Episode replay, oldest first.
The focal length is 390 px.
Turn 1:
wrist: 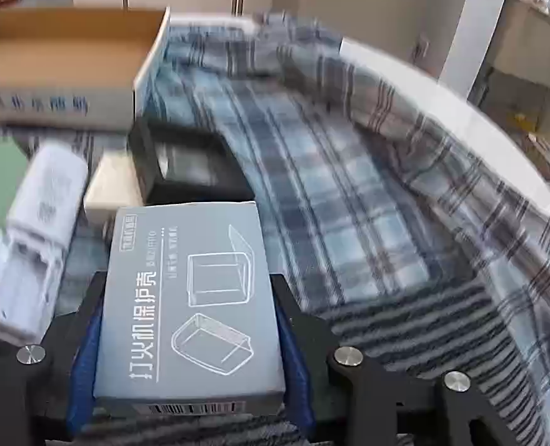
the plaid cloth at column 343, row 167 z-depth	0.299 metres.
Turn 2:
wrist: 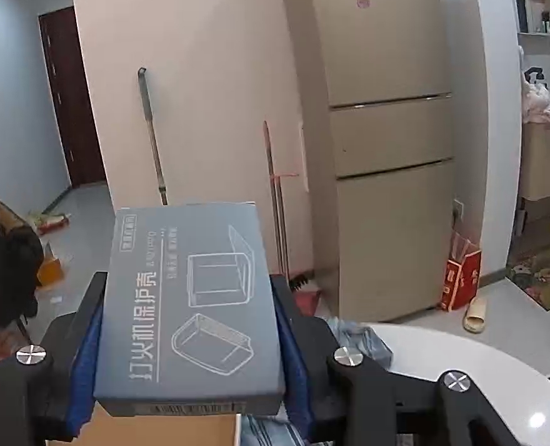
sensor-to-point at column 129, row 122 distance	1.579 metres.
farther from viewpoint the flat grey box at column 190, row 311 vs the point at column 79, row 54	The point at column 79, row 54.
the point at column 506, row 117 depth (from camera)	1.449 metres.
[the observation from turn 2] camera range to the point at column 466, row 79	1.490 metres.
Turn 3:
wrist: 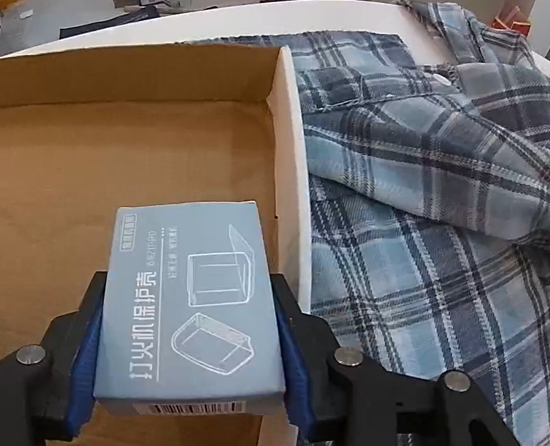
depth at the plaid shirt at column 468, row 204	0.167 metres.
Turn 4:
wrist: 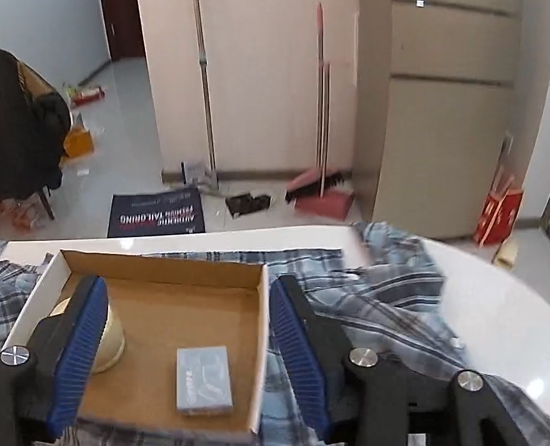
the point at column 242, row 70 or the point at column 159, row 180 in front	The point at column 242, row 70.
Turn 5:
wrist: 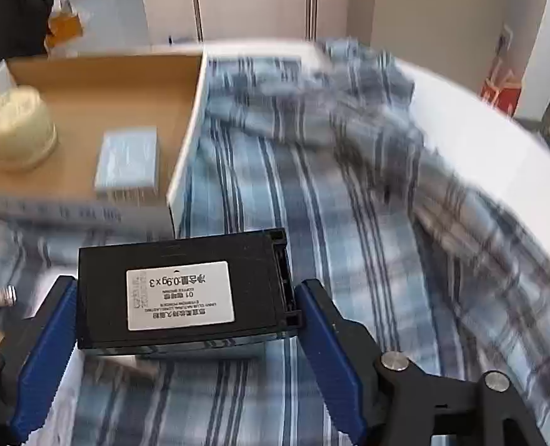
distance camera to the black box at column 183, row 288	0.111 metres.
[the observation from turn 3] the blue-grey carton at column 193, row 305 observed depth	0.096 metres.
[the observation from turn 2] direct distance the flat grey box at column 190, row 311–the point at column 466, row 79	1.780 metres.
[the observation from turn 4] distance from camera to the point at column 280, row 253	0.474 metres.
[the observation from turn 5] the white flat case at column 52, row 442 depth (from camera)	0.154 metres.
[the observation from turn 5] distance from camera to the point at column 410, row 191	0.273 metres.
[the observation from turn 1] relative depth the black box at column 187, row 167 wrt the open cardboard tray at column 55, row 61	-0.062 metres.
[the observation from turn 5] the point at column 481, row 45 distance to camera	1.168 metres.
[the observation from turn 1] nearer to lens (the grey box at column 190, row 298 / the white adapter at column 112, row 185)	The grey box.
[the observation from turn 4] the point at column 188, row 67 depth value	1.542 metres.
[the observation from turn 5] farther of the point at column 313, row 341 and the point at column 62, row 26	The point at column 62, row 26.
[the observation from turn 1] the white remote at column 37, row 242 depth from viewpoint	0.172 metres.
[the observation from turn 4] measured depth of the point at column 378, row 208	1.458 metres.
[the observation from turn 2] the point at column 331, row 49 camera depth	1.165 metres.
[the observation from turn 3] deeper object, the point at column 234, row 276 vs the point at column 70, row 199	The point at column 70, row 199.
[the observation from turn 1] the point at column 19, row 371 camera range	0.063 metres.
